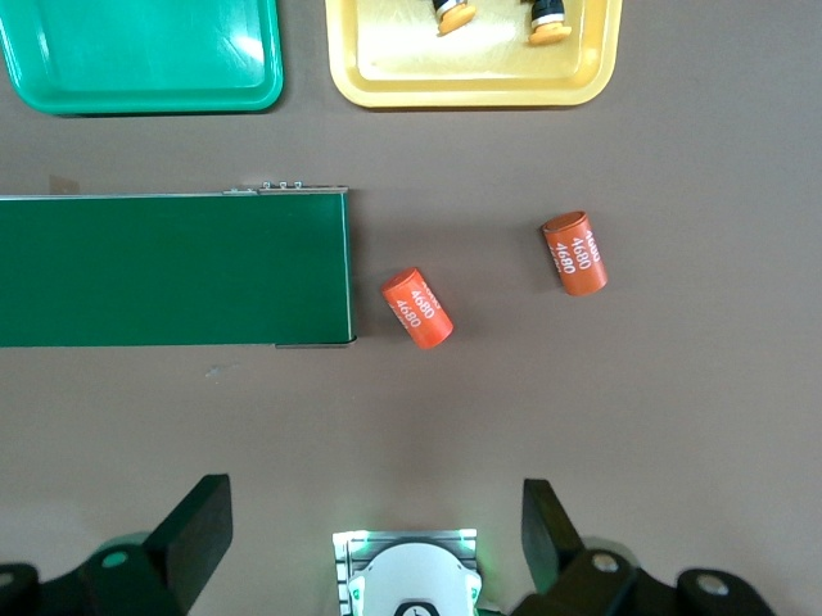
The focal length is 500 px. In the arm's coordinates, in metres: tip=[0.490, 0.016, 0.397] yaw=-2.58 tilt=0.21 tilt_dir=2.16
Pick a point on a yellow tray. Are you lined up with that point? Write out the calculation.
Yellow tray: at (385, 77)
Where the gripper would land: (398, 247)
Error right in the image: about -0.009 m
Error up in the image: about 0.171 m
Image right, in the arm's axes = (cos(yaw), sin(yaw)) = (cos(-2.58), sin(-2.58)) = (-0.846, -0.533)
Image up, in the arm's axes = (-sin(yaw), cos(yaw)) = (0.533, -0.846)
Move = error right * image right + error up * image up = -0.009 * (-0.846, -0.533) + 0.171 * (0.533, -0.846) = (0.099, -0.140) m
Goal = tip + move = (0.490, 0.016) + (0.099, -0.140) = (0.589, -0.124) m
Length of the move = sqrt(0.099^2 + (-0.140)^2) = 0.171 m
Lined up (within 0.02 m)? 0.171 >= 0.02, so no
